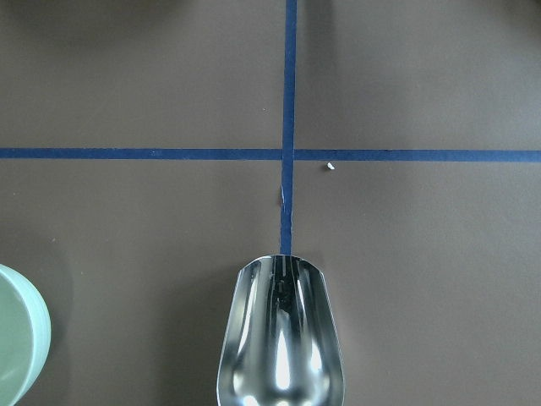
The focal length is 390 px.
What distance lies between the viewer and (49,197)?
365 millimetres

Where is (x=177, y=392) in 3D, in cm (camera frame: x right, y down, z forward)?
(-8.2, 16.7, 34.2)

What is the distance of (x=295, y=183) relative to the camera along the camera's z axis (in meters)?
0.349

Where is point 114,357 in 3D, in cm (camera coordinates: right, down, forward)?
(-14.0, 13.9, 34.8)

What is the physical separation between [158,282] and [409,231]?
0.742 feet

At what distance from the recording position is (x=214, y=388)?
1.114 feet

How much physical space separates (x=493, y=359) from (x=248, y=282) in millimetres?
215

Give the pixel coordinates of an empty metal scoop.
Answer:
(282,343)

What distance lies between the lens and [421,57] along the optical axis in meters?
0.349

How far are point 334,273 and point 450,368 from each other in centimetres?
12.3

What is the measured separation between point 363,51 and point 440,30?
7.1cm

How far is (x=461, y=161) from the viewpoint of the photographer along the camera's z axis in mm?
340

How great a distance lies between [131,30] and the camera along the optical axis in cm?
37.1

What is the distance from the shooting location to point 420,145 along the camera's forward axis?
13.51 inches

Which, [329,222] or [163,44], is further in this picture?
[163,44]

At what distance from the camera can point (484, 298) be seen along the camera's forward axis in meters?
0.330

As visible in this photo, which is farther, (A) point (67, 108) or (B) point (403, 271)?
(A) point (67, 108)

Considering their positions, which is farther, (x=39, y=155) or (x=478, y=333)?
(x=39, y=155)
